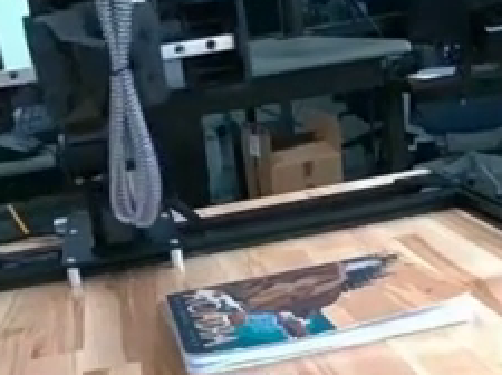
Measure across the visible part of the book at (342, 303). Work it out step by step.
True size ≈ 21.7 cm
Opposite edges: (177, 337), (442, 283)
Size in pixels = √((442 - 177)² + (337 - 283)²) = 270 px
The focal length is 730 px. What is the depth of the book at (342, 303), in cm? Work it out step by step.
Distance = focal length × true size / size in pixels = 730 × 21.7 / 270 = 58.7 cm
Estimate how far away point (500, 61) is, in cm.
219.2
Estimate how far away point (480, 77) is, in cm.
223.3
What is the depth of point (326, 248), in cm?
71.7
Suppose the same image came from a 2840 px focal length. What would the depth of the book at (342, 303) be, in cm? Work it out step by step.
Distance = focal length × true size / size in pixels = 2840 × 21.7 / 270 = 228.3 cm
